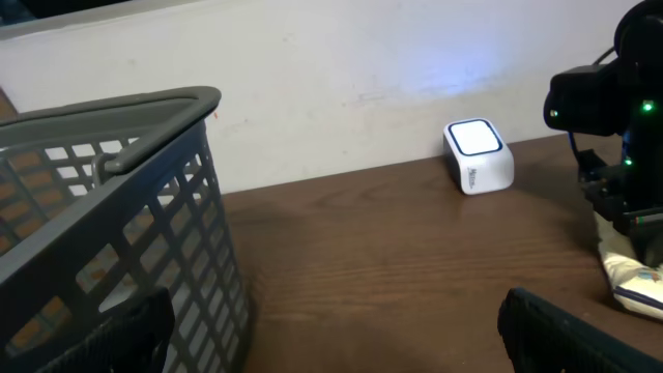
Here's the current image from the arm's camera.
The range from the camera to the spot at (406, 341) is 35 cm.
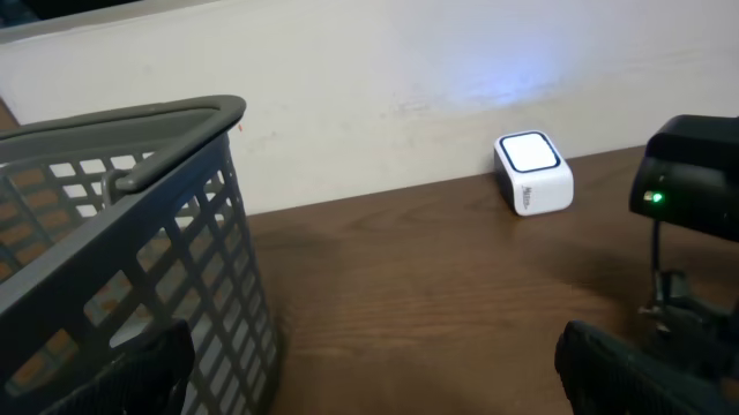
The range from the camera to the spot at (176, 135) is 31 cm.
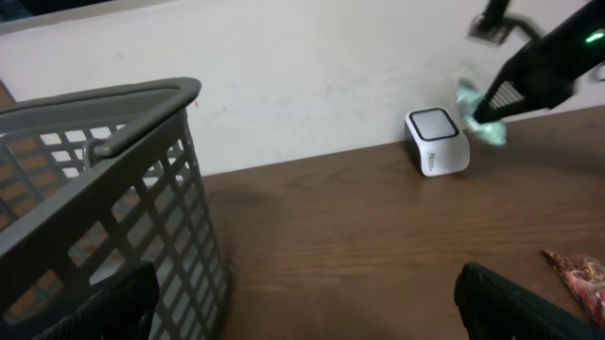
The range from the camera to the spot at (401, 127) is 68 cm.
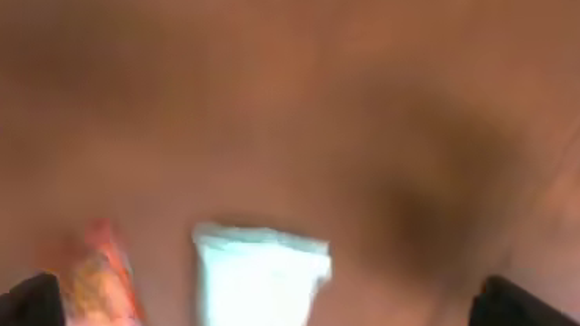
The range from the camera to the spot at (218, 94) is 38 cm.
